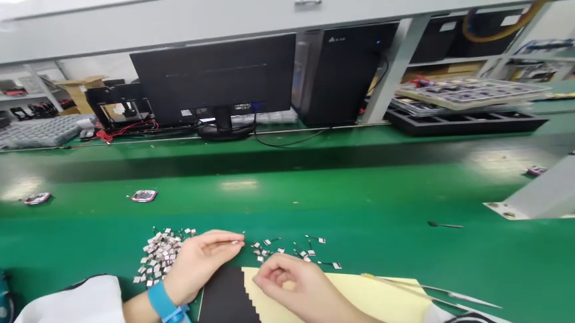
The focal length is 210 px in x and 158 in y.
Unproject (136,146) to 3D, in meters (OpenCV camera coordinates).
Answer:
(-0.483, -0.062, 0.564)

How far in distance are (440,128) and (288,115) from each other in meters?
0.40

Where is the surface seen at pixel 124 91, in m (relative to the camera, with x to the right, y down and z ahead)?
(-0.525, -0.312, 0.537)

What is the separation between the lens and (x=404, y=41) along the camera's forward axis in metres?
0.59

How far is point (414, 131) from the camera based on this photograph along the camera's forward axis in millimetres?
714

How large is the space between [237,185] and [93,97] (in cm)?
63.1

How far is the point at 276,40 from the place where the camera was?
53.6 cm

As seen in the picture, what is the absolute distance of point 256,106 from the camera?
2.105 feet

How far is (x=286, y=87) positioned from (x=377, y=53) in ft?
0.76

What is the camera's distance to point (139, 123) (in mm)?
602

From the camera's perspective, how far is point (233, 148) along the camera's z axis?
595mm

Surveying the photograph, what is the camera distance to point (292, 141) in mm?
653

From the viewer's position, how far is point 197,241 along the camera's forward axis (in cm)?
26.3

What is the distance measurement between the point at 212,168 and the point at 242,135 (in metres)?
0.21

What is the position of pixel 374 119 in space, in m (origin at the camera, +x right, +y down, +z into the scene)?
(0.257, -0.181, 0.767)

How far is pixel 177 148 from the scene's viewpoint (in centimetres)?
56.4

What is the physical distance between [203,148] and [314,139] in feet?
1.10
